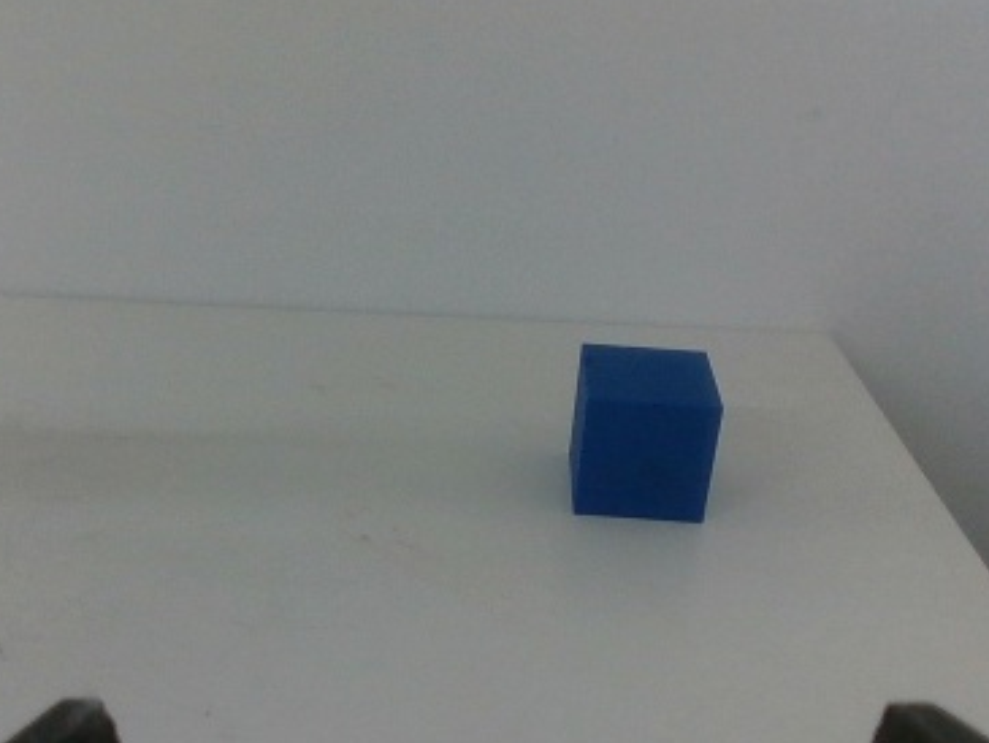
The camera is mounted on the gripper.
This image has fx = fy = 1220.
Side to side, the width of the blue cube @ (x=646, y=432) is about 0.052 m.
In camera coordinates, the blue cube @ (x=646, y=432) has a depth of 0.451 m.
